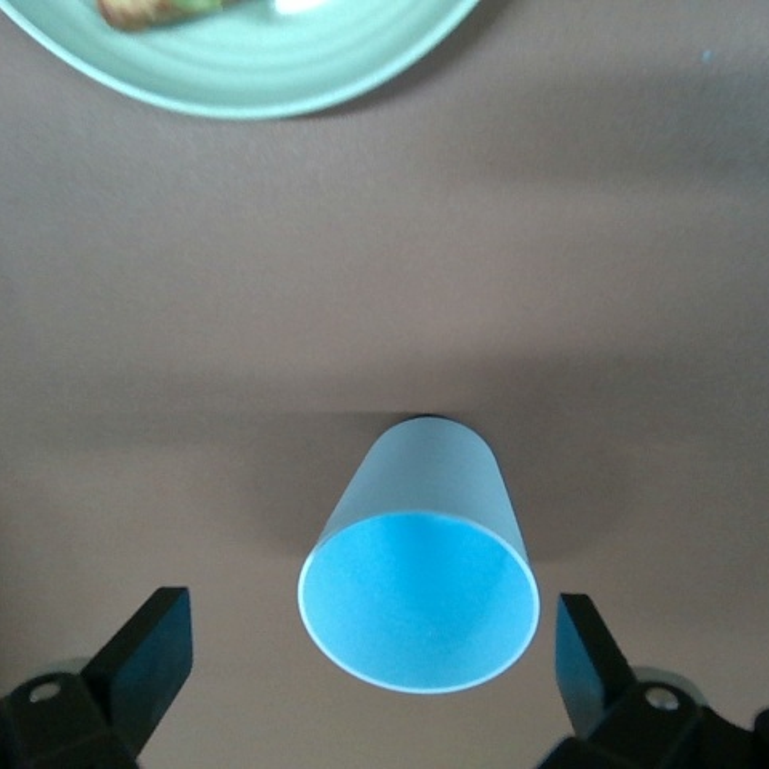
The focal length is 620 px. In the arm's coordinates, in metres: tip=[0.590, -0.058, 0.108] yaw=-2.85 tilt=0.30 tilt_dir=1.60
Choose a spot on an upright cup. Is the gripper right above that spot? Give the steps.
Upright cup: pixel (422, 577)
Going straight down, the gripper lands at: (409, 440)
Gap right in the picture ≈ 0.007 m
Gap up in the picture ≈ -0.048 m
Picture right, in the arm's axes = (cos(yaw), sin(yaw)) = (cos(-2.85), sin(-2.85)) = (-0.958, -0.287)
Picture up, in the arm's axes = (-sin(yaw), cos(yaw)) = (0.287, -0.958)
Move = gap right × picture right + gap up × picture up = 0.007 × (-0.958, -0.287) + (-0.048) × (0.287, -0.958) = (-0.020, 0.044) m
Target = tip + move = (0.590, -0.058) + (-0.020, 0.044) = (0.570, -0.014) m
Length of the move = √((-0.020)² + 0.044²) = 0.048 m
Lined up (within 0.02 m)? 0.048 ≥ 0.02, so no
